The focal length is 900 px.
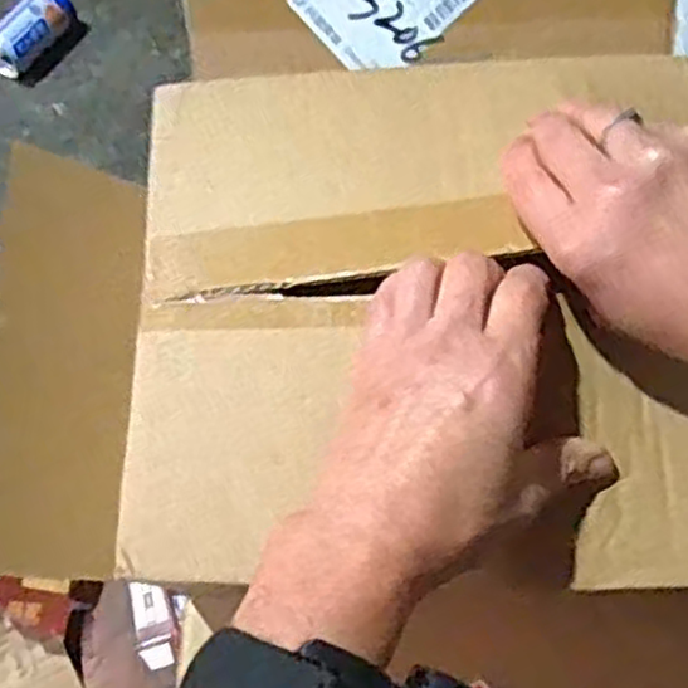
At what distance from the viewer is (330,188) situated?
41.1cm

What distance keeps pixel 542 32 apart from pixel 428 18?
67 millimetres

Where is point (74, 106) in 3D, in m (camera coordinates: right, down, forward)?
(-0.300, -0.265, 1.001)

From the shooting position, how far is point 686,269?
0.318m

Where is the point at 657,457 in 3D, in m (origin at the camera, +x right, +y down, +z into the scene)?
(0.128, 0.046, 0.371)

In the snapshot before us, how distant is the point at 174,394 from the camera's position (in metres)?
0.390

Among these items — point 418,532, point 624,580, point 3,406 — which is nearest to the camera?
point 418,532

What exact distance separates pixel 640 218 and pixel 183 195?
0.204m

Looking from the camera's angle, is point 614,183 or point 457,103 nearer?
point 614,183

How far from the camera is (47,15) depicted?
99.2 cm

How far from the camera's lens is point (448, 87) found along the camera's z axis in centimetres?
43.1

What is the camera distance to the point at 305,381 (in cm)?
38.1

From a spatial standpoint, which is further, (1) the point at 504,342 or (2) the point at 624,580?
(2) the point at 624,580

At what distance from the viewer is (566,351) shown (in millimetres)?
375

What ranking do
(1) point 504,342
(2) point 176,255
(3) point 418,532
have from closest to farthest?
(3) point 418,532 → (1) point 504,342 → (2) point 176,255

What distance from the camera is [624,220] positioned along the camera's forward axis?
1.052 ft

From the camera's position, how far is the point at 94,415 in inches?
18.68

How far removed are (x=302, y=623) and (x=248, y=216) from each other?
202mm

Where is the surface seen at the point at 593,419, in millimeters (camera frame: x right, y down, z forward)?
(103, 31, 373)

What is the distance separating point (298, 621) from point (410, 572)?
0.130ft

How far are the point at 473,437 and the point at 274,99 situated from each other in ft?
0.694

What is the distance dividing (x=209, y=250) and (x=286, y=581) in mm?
175

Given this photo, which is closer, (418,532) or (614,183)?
(418,532)
